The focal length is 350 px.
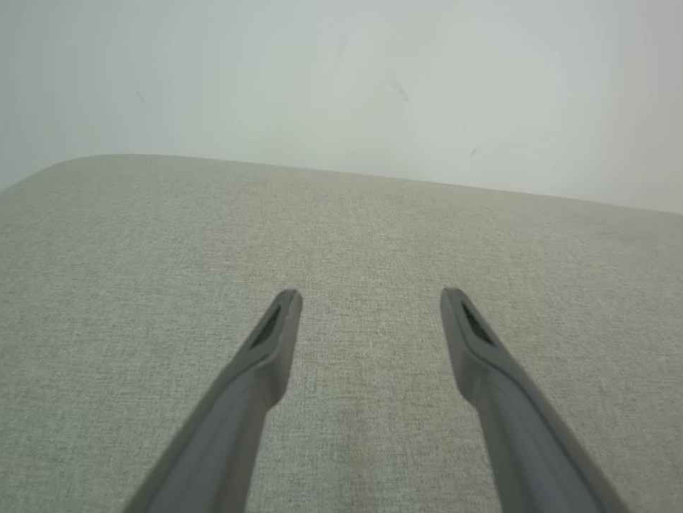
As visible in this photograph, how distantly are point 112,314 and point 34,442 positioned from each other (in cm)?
7.4

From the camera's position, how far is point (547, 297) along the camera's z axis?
0.255 metres

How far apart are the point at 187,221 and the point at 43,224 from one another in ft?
0.375

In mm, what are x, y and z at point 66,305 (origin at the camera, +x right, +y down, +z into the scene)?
(-165, 29, 215)

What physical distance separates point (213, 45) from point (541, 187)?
64.7 cm

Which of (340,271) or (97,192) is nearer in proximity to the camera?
(340,271)

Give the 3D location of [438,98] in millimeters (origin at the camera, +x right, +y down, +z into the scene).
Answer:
(167, -272, 585)

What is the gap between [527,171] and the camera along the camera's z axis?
0.663 meters

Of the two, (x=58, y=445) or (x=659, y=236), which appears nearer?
(x=58, y=445)

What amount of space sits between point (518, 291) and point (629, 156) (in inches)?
24.92

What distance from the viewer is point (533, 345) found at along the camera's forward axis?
219 millimetres

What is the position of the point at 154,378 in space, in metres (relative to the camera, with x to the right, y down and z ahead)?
(-0.094, 0.062, 0.182)

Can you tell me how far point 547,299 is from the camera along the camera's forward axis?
25.4cm

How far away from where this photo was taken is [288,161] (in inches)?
25.21

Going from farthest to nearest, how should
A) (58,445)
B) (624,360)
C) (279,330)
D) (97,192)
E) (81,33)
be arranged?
(81,33)
(97,192)
(624,360)
(58,445)
(279,330)

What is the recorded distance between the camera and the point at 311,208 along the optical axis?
1.099 feet

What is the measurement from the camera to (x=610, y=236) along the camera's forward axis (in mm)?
351

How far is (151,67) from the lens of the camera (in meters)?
0.555

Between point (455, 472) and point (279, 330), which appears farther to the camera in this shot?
point (455, 472)

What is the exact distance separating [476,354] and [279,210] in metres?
0.271

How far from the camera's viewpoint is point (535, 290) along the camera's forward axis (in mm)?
260

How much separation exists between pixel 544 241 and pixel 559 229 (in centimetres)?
4.1

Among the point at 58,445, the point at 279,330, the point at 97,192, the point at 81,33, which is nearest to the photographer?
the point at 279,330
